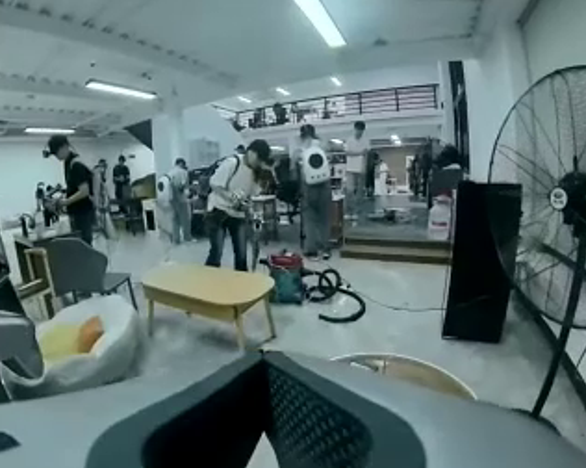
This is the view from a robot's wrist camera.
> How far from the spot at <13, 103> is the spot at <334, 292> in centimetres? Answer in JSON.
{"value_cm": 655}
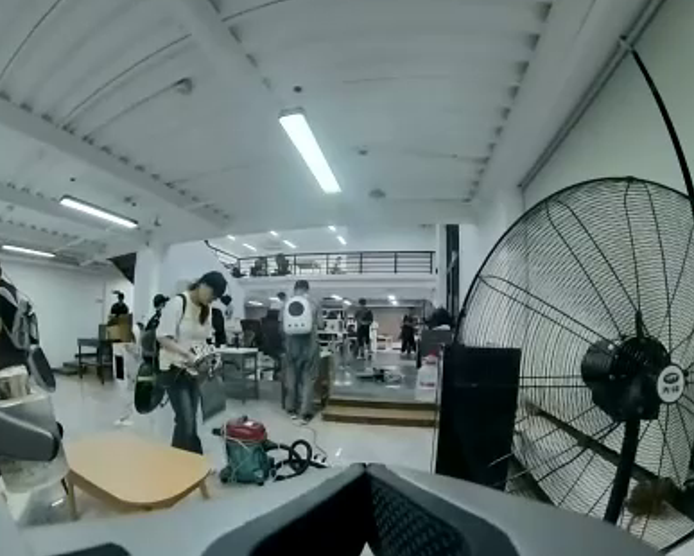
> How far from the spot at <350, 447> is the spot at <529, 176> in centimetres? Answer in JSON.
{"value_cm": 310}
